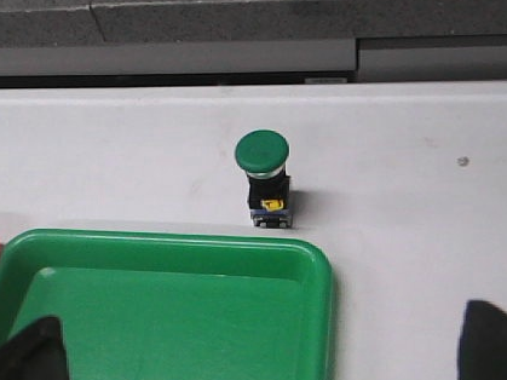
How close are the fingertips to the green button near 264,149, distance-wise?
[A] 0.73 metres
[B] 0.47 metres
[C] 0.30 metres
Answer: [C] 0.30 metres
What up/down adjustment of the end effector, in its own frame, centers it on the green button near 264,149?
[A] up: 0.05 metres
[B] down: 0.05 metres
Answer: [B] down: 0.05 metres
